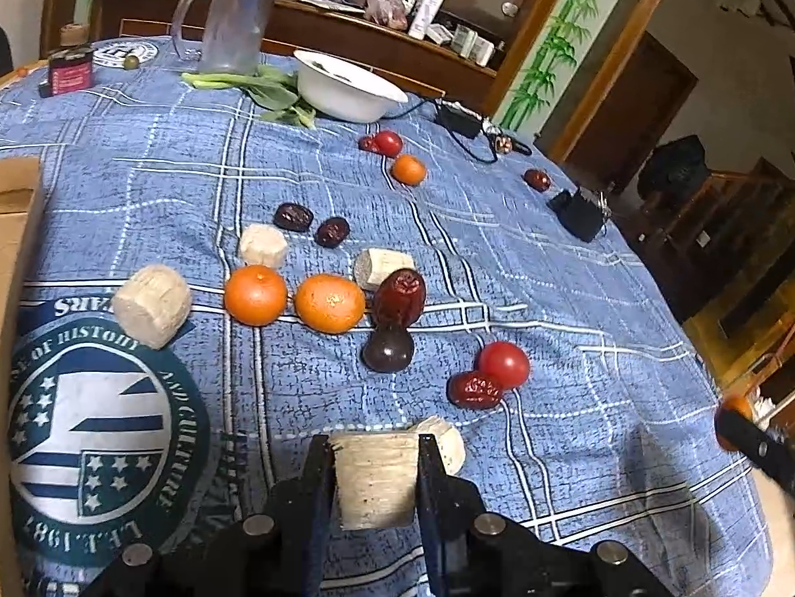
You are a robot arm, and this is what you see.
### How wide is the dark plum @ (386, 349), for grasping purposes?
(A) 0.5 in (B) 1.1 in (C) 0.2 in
B

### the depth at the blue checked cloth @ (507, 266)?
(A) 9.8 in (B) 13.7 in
B

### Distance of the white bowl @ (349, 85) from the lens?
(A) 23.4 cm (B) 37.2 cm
B

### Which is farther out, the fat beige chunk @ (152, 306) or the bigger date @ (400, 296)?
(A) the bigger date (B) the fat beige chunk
A

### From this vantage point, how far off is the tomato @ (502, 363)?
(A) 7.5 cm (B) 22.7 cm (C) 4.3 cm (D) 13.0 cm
B

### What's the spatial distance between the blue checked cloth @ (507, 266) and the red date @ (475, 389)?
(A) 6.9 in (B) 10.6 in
A

